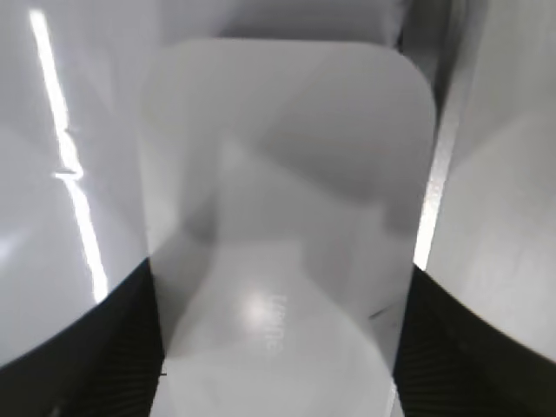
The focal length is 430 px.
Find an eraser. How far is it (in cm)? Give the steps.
Location: (287, 217)
Edges: (148, 228), (416, 228)
Size in the image = 416 - 148 = 268 px
Real size ~ 6.0 cm
Distance = focal length * real size / size in the image = 430 * 6.0 / 268 = 9.6 cm
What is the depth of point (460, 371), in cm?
7.0
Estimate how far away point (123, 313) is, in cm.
8.7
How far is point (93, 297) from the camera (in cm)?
15.5
